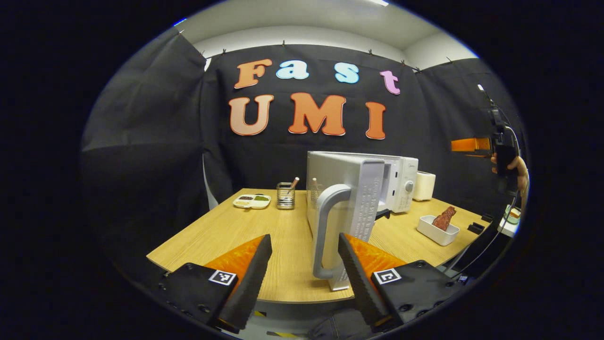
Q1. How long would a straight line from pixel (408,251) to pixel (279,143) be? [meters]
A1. The distance of pixel (408,251) from pixel (279,143) is about 0.935 meters.

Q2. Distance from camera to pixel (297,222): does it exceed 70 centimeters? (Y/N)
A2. N

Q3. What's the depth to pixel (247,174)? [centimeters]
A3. The camera sees pixel (247,174) at a depth of 100.4 centimeters.

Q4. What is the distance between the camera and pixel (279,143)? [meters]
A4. Pixel (279,143) sits 0.968 meters from the camera.

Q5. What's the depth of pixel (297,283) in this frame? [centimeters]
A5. Relative to the camera, pixel (297,283) sits at a depth of 21.1 centimeters.

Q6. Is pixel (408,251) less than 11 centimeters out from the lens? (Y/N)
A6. N

